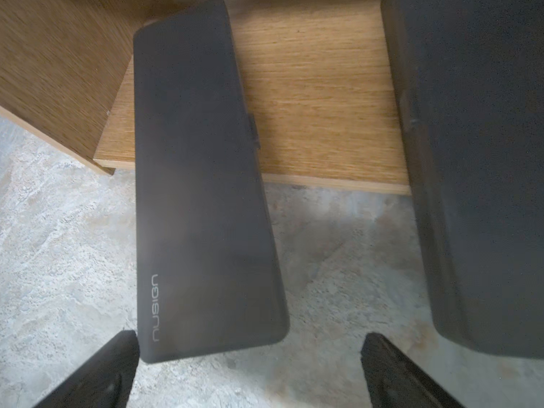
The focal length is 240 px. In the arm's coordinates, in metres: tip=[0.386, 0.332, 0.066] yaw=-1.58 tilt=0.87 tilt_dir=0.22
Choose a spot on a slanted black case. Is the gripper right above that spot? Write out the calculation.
Slanted black case: pixel (198, 170)
Where the gripper would land: (267, 338)
Gap right in the image ≈ -0.035 m
Gap up in the image ≈ 0.075 m
Image right, in the arm's axes = (cos(yaw), sin(yaw)) = (cos(-1.58), sin(-1.58)) = (-0.009, -1.000)
Image up, in the arm's axes = (-sin(yaw), cos(yaw)) = (1.000, -0.009)
Move = gap right × image right + gap up × image up = -0.035 × (-0.009, -1.000) + 0.075 × (1.000, -0.009) = (0.075, 0.034) m
New position = tip + move = (0.386, 0.332) + (0.075, 0.034) = (0.461, 0.366) m
Length of the move = √(0.075² + 0.034²) = 0.082 m
Lined up (within 0.02 m)? 0.082 ≥ 0.02, so no
